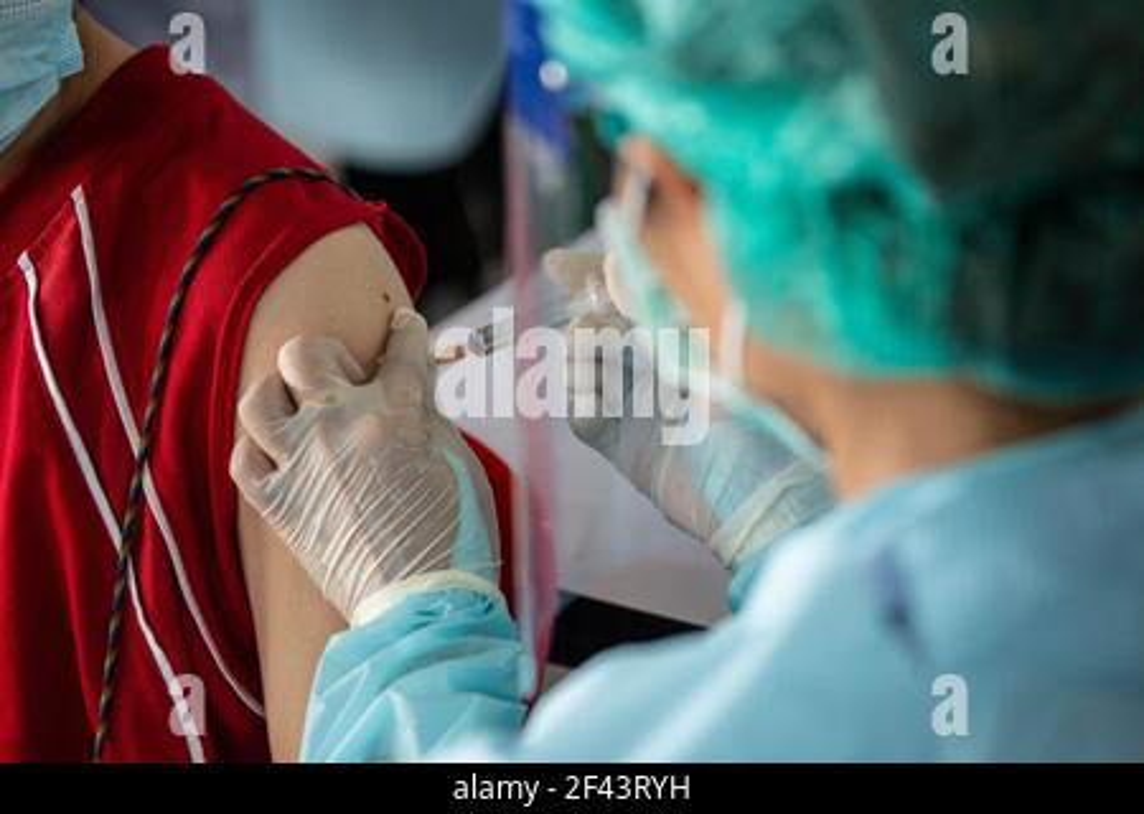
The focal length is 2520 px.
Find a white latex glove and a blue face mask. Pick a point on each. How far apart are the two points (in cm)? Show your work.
White latex glove: pixel (367, 474), depth ≈ 128.4 cm
Blue face mask: pixel (672, 316), depth ≈ 106.9 cm
Difference in the image plane ≈ 16.4 cm
Depth difference = 128.4 − 106.9 = 21.5 cm
Distance = √(difference in the image plane² + depth difference²) = √(16.4² + 21.5²) = 27.0 cm
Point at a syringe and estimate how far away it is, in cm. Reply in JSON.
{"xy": [540, 314], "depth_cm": 131.9}
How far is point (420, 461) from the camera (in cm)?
130.2
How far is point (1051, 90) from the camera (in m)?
0.93
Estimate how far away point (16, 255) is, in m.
1.34
